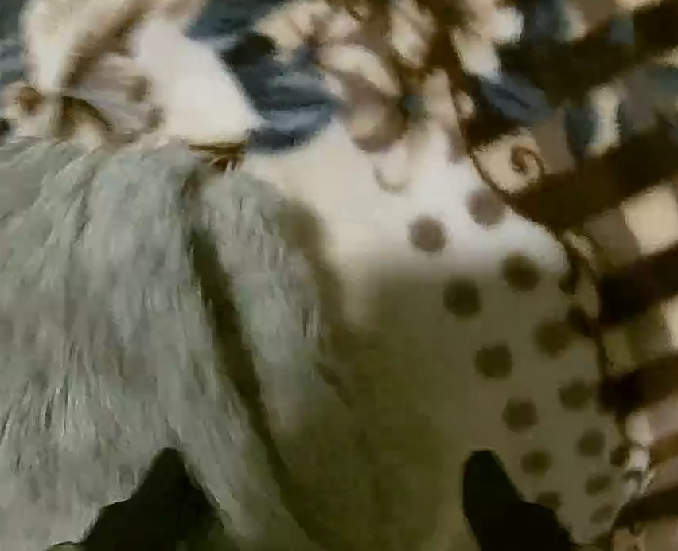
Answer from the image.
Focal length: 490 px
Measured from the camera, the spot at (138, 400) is 9.3 centimetres away.
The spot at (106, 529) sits 6.8 centimetres from the camera.
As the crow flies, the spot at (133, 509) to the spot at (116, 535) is 0.8 centimetres.
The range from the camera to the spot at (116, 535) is 6.7 centimetres.
